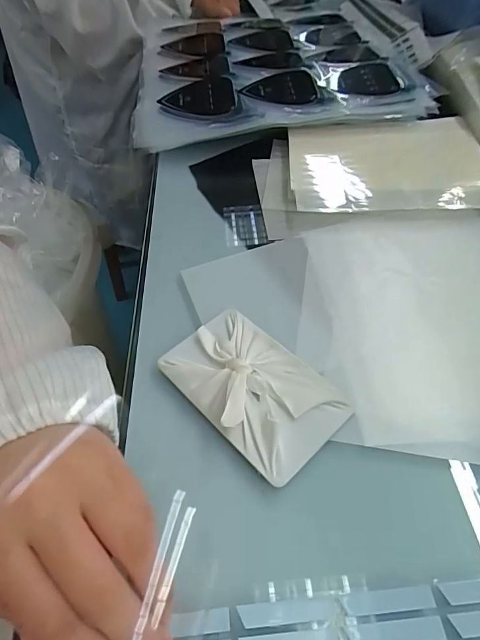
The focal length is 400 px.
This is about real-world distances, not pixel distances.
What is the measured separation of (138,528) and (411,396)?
0.172m

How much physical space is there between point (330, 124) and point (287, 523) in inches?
15.11

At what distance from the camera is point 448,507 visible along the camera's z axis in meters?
0.207

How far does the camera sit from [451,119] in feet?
1.402

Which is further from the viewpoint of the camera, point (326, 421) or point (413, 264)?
point (413, 264)

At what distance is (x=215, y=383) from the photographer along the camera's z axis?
0.251 m

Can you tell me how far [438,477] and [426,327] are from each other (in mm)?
105

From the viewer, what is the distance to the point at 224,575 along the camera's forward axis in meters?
0.194

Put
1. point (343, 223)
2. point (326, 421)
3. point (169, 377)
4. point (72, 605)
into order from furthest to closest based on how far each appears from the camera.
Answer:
1. point (343, 223)
2. point (169, 377)
3. point (326, 421)
4. point (72, 605)

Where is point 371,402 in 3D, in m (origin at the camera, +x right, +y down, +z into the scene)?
(0.080, 0.050, 0.244)

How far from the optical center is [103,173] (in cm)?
93.2

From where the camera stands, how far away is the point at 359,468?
0.221 metres

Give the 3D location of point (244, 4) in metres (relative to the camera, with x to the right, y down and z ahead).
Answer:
(0.009, -0.571, 0.726)

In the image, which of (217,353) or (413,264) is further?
(413,264)

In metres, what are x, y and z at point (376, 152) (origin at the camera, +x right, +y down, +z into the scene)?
(0.150, -0.184, 0.439)

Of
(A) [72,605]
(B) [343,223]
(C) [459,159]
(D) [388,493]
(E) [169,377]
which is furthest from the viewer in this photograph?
(C) [459,159]

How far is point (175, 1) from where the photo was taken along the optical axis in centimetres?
62.4

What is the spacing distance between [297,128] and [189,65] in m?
0.170

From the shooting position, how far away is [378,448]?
0.228 m

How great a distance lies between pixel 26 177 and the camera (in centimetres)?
71.6

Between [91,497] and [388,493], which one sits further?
[388,493]

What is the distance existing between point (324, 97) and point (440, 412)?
0.343 metres

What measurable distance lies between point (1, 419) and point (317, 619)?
17.0cm
